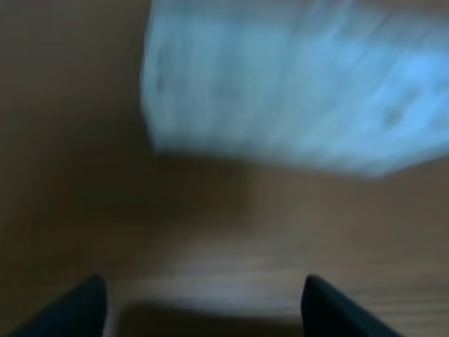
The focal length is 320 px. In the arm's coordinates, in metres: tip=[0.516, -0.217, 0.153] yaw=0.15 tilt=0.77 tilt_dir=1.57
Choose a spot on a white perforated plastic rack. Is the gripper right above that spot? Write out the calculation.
White perforated plastic rack: at (333, 86)
Where the gripper would land: (184, 281)
Error right in the picture ≈ 0.132 m
Error up in the picture ≈ 0.179 m
Picture right, in the arm's axes = (cos(yaw), sin(yaw)) = (cos(0.15), sin(0.15)) = (0.989, 0.149)
Picture up, in the arm's axes = (-sin(yaw), cos(yaw)) = (-0.149, 0.989)
Move = error right × picture right + error up × picture up = 0.132 × (0.989, 0.149) + 0.179 × (-0.149, 0.989) = (0.104, 0.197) m
Target = tip + move = (0.516, -0.217) + (0.104, 0.197) = (0.620, -0.020) m
Length of the move = √(0.104² + 0.197²) = 0.223 m
Lined up (within 0.02 m)? 0.223 ≥ 0.02, so no
